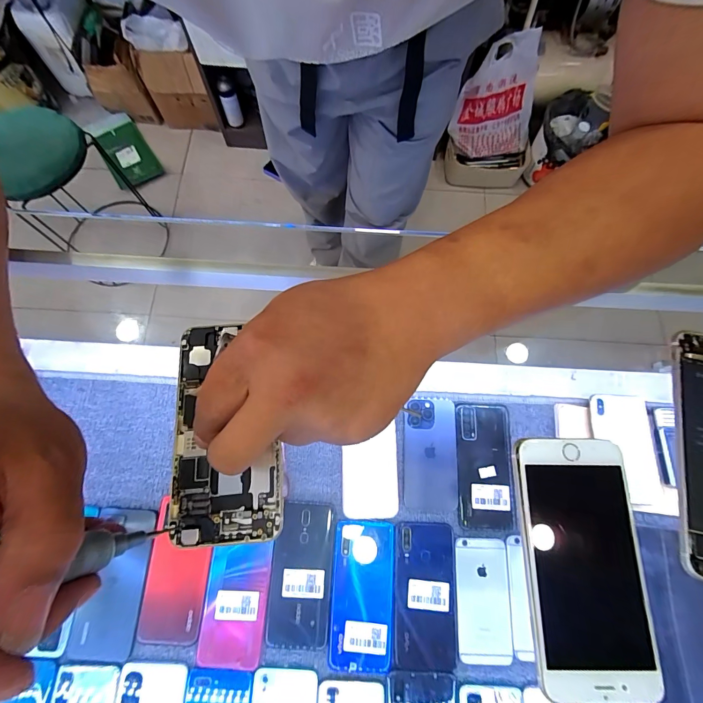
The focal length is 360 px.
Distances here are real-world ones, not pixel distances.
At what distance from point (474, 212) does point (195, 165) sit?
1088 millimetres

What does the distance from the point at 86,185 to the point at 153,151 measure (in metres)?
0.28

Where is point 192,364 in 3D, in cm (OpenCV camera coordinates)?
(-10.7, 0.9, 24.1)

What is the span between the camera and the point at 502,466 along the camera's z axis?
19.06 inches

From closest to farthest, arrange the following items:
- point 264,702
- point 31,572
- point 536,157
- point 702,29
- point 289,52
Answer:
point 31,572 < point 702,29 < point 289,52 < point 264,702 < point 536,157

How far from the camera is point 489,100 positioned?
3.824 feet

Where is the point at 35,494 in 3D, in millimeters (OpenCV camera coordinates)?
(-123, 56, 139)

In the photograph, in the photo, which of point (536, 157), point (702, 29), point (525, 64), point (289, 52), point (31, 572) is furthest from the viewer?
point (536, 157)

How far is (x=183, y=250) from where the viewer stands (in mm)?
1292

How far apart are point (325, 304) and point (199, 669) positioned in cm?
48.4

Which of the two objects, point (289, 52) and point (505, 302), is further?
point (289, 52)

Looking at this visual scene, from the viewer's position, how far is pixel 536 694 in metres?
0.41

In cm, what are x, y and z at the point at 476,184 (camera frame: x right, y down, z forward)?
(46.8, -62.4, 134.0)

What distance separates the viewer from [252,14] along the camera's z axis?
238 mm

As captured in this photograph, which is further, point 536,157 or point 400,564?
point 536,157

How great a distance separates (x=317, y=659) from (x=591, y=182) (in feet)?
1.76

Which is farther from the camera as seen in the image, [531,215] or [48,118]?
[48,118]

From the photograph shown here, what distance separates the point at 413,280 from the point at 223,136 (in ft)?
5.05

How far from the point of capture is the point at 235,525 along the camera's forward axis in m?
0.21

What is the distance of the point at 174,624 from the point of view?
423 millimetres

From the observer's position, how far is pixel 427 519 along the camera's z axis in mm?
468

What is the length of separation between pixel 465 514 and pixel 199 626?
351 mm

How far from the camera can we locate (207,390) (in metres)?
0.18
